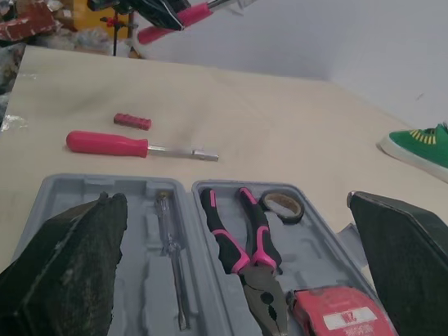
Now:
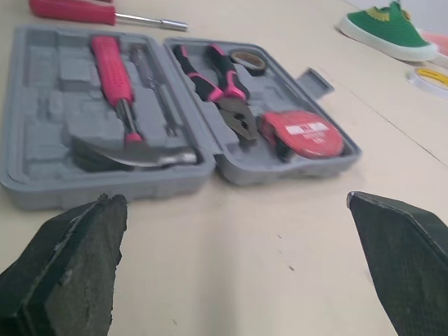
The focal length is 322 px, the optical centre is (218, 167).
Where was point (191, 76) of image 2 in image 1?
[216, 234]
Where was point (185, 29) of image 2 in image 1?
[218, 159]
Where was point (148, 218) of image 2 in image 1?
out of view
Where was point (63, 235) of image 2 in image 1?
on the gripper
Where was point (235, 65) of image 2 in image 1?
[267, 215]
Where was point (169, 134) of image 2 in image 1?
[181, 325]
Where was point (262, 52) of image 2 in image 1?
[298, 194]
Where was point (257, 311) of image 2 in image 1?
out of view
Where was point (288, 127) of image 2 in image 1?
[325, 318]
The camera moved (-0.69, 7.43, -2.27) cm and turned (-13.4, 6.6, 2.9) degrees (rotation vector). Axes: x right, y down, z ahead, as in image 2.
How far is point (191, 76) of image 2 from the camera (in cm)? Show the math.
Match in image 1: (216, 234)
Lens distortion: small
Corrected for the turn = (216, 234) rotated by (13.4, -6.6, -2.9) degrees = (180, 159)
Disparity in y = 159 - 76 = 83 px
Pixels from centre = 159 - 167 = -8 px
Depth = (focal length * move down - pixels from centre * move ahead) / disparity = (322 * 7.43 - (-8) * (-2.27)) / 83 = (2392.46 - 18.16) / 83 = 2374.3 / 83 = 28.6 cm
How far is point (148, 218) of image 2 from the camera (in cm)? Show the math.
Match in image 1: out of view, so can't triangulate
Depth ~ 18.4 cm
